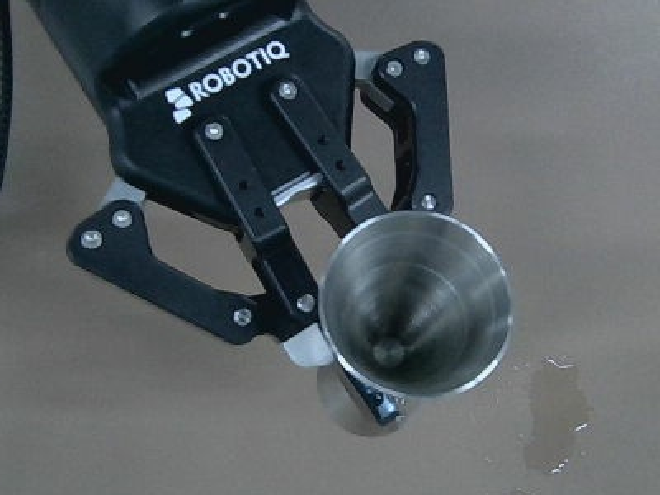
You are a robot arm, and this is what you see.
What distance separates the spot at column 386, row 344 from the camera? Reply in plain English. -> Roughly 249 mm from the viewpoint.
How far away does the spot at column 510, row 172 sit from the point where this was shot? Reply in plain English. -> I'd estimate 464 mm.
What's the depth to the spot at column 159, row 126? Reply in plain English. -> Maybe 238 mm.
From the camera's viewpoint, is the spot at column 334, row 76 closer in than the spot at column 550, row 426? True or false? -> true
Find which of the spot at column 368, row 160 and the spot at column 444, row 315 lies farther from the camera. Reply in plain English. -> Farther: the spot at column 368, row 160
In three-dimensional space, how far apart are the spot at column 334, row 76 and the spot at column 159, row 126? Reply in plain English. -> Approximately 58 mm.
